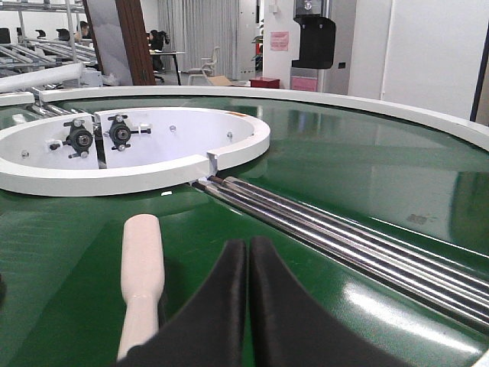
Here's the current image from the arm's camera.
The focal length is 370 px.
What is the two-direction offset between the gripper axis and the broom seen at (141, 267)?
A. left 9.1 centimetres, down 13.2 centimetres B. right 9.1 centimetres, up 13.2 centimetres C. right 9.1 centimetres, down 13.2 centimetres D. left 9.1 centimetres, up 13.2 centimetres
A. left 9.1 centimetres, down 13.2 centimetres
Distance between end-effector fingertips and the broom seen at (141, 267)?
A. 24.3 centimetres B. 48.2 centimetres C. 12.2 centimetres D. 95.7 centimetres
A. 24.3 centimetres
